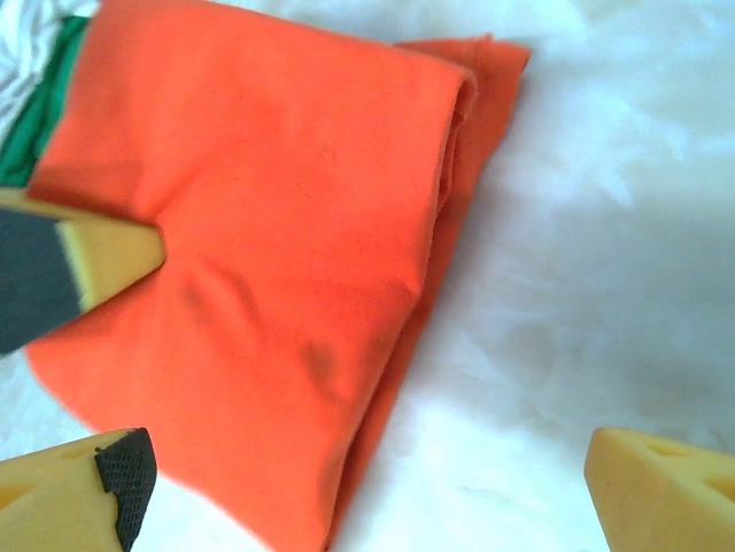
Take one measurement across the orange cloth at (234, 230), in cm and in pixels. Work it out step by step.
Physical size ≈ 17.2 cm
Endpoints: (45, 153), (429, 311)
Apparent size = √((429 − 45)² + (311 − 153)²) = 415 px
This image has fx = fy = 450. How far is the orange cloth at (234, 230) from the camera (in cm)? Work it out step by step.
Distance = focal length × physical size ÷ apparent size = 450 × 17.2 ÷ 415 = 18.7 cm
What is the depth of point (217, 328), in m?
0.18
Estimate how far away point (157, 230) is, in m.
0.19
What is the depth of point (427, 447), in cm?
17.1
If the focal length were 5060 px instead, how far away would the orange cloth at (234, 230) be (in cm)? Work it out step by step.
Distance = focal length × physical size ÷ apparent size = 5060 × 17.2 ÷ 415 = 209.7 cm
